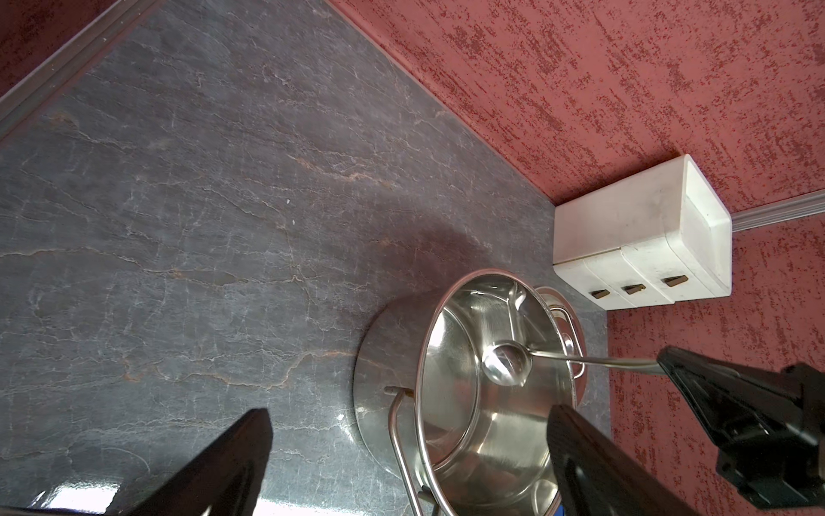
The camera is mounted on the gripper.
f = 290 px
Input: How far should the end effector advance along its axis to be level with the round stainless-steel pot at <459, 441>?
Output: 8.9 in
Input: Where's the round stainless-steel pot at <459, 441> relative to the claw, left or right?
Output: right
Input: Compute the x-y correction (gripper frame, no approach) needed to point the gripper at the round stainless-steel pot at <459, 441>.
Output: right: 3.2 in / down: 14.5 in
